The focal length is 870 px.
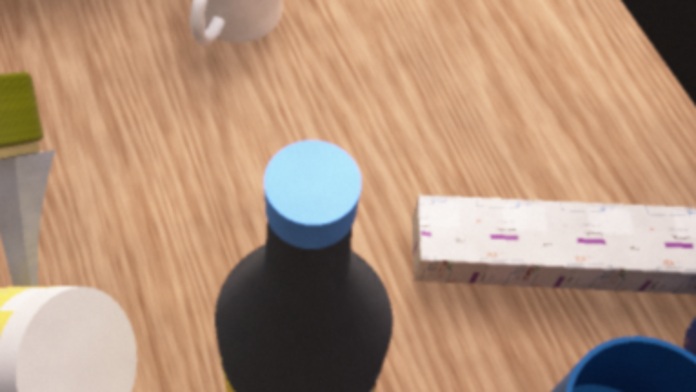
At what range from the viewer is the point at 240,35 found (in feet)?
2.180

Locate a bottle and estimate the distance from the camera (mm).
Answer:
[13,363], 354 mm

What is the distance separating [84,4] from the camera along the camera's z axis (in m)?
0.681

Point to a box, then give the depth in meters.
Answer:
(569, 245), 0.567 meters

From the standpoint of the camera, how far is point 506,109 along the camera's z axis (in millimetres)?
658

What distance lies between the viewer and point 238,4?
2.079 ft

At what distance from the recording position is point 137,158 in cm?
61.6

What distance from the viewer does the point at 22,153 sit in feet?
1.466

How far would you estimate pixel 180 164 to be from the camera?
61.6 cm
